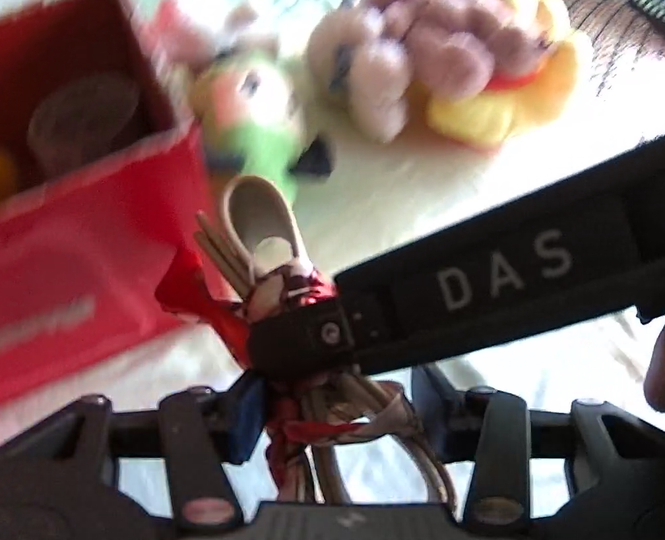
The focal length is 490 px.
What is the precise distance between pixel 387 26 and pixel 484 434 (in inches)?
11.85

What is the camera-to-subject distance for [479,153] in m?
0.348

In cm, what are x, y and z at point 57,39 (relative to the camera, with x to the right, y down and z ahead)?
(-17.5, -14.2, 24.6)

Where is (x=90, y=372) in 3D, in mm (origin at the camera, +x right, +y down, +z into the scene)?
(-139, 60, 252)

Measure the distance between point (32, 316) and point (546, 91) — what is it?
34.3cm

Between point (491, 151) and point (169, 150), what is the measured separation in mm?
259

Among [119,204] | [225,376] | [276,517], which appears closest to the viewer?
[276,517]

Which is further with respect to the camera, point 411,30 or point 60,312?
point 411,30

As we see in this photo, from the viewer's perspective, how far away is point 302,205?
311 millimetres

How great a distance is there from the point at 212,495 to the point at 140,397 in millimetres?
203

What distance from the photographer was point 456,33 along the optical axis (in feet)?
0.978

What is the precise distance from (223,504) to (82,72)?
0.971 ft

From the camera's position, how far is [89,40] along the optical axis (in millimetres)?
255

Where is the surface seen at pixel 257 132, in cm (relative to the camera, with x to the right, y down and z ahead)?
(-4.1, -7.4, 25.7)

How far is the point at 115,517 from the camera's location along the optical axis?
0.186 feet

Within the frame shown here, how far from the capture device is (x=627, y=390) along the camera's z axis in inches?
9.50

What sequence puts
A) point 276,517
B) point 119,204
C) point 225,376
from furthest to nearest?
1. point 225,376
2. point 119,204
3. point 276,517

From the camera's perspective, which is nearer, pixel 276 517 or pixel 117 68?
pixel 276 517

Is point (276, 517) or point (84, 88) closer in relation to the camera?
point (276, 517)

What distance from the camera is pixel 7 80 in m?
0.249

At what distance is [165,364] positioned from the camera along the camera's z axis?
0.846 feet

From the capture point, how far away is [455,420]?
0.097 m

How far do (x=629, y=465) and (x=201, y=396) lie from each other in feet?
0.279
